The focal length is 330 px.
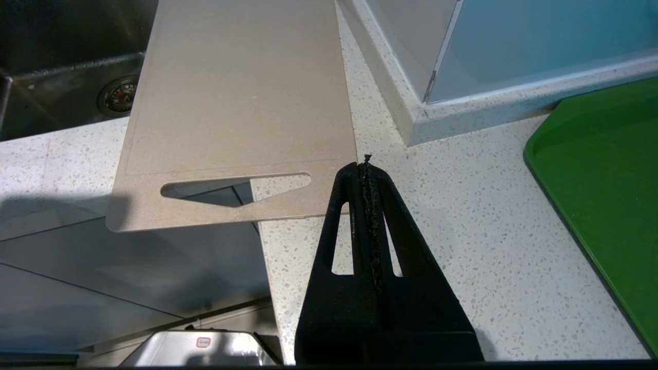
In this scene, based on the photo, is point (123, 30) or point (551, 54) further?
point (123, 30)

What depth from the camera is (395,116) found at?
0.360 m

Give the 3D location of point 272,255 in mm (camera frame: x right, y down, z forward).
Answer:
(-53, 64, 304)

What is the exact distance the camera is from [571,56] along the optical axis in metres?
0.319

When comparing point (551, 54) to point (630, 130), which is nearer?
point (551, 54)

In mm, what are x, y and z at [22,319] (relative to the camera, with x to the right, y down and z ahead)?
(-589, 256, 630)

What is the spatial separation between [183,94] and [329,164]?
0.197 meters

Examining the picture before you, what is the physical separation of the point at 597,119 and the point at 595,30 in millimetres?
104

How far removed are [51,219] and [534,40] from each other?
49.7 cm

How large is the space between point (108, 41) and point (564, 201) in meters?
0.847

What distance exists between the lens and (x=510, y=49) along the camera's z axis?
0.285 meters

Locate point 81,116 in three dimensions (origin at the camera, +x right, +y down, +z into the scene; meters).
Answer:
(-0.500, -0.141, 0.662)

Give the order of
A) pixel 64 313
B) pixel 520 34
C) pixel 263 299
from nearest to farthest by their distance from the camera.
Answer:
1. pixel 520 34
2. pixel 64 313
3. pixel 263 299

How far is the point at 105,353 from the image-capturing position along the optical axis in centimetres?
108.8

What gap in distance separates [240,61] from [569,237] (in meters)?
0.405

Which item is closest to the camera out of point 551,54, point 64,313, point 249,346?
point 551,54

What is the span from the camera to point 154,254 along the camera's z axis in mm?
518

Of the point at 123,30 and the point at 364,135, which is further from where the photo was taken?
the point at 123,30

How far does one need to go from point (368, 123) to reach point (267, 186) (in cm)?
13.2

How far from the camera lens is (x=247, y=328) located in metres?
1.133

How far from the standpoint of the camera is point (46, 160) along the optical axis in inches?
13.82

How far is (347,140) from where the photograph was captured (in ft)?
1.168

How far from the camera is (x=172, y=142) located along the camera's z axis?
356 millimetres
